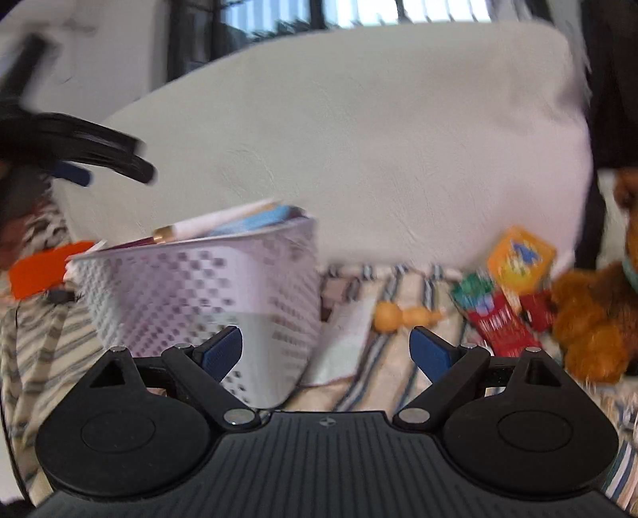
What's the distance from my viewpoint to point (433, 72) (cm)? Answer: 38.7
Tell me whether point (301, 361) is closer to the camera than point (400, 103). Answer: yep
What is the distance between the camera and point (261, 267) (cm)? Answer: 20.7
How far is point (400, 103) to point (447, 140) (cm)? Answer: 9.7
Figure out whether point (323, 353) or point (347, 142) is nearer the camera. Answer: point (323, 353)
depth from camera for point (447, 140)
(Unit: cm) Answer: 40.6
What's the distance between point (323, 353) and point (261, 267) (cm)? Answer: 17.1
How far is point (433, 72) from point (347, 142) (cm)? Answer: 19.2
